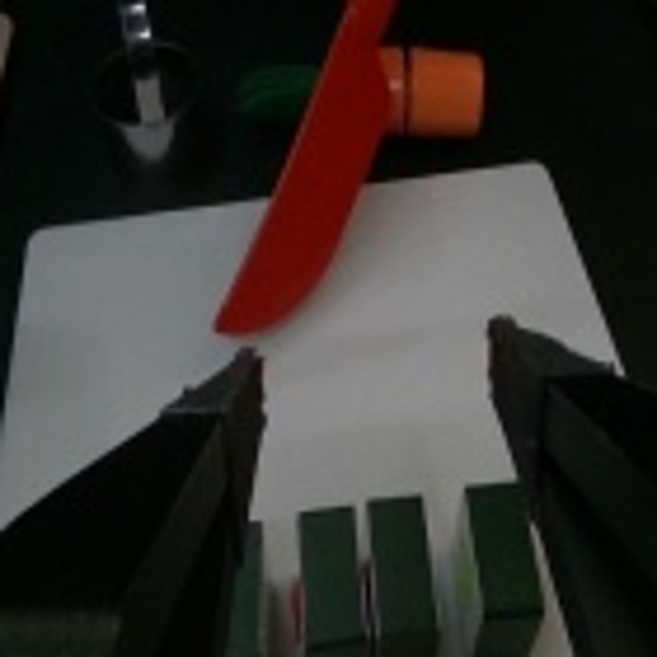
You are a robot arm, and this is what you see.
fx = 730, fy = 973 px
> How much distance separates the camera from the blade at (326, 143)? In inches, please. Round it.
~13 inches.
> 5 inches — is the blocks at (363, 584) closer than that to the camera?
No.
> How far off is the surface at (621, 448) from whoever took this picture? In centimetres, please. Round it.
~9 centimetres.
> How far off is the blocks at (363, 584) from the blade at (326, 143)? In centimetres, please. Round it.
~15 centimetres.
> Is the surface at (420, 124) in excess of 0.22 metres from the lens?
Yes.
